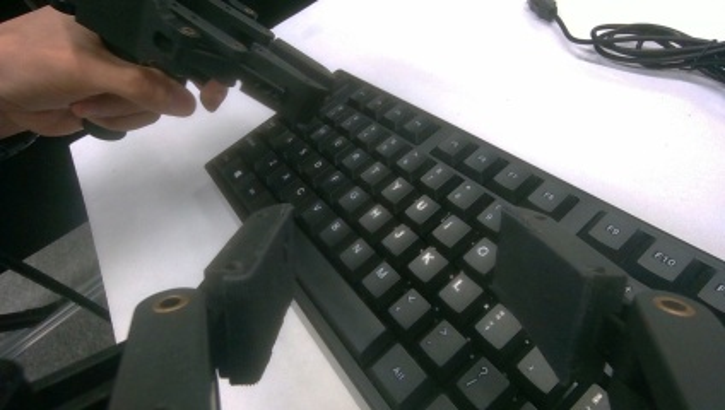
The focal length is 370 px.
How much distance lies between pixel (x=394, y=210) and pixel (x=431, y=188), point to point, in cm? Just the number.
2.2
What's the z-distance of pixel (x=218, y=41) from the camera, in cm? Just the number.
16.8
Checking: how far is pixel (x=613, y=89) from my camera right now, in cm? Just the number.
22.4
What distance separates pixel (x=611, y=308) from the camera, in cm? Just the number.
6.8
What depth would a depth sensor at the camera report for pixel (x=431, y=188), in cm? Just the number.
18.5
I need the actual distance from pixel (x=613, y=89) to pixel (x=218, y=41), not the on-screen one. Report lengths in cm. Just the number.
22.5
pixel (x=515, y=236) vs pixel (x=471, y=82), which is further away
pixel (x=471, y=82)
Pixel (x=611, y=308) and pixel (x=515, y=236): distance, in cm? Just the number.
2.6
